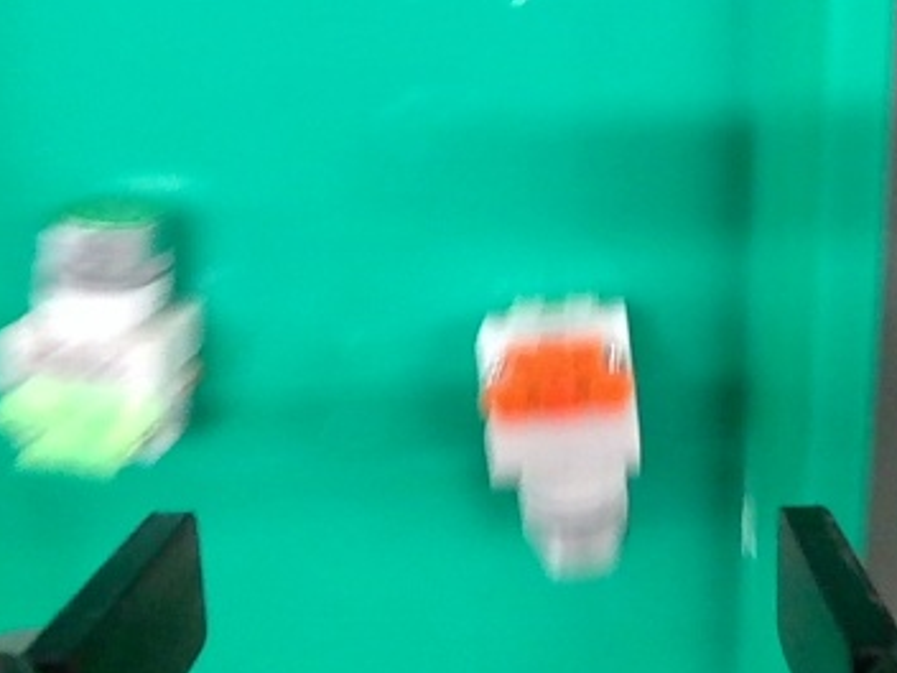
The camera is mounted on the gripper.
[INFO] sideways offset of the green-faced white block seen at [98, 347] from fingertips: 10.1 centimetres left
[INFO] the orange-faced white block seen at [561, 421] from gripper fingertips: 7.7 centimetres
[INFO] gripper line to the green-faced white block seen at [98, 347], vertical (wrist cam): 2.0 centimetres up
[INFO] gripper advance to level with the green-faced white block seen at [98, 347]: 7.7 centimetres
